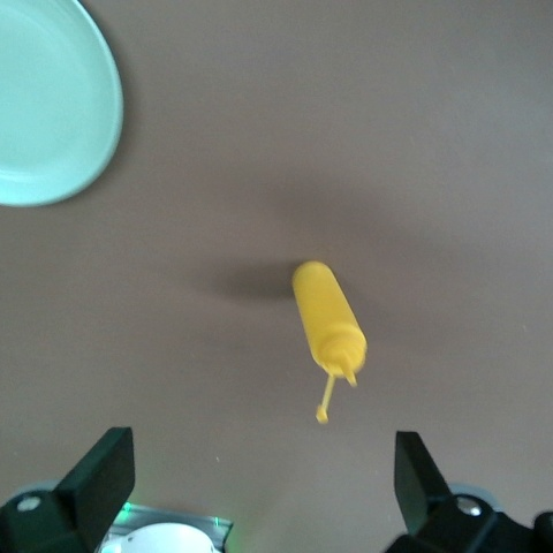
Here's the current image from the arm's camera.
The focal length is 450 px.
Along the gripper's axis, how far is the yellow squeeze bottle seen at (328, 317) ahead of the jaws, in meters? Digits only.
0.230
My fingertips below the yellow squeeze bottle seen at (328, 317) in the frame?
yep
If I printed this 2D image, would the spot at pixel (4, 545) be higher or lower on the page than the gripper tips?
lower
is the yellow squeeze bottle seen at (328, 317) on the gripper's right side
yep
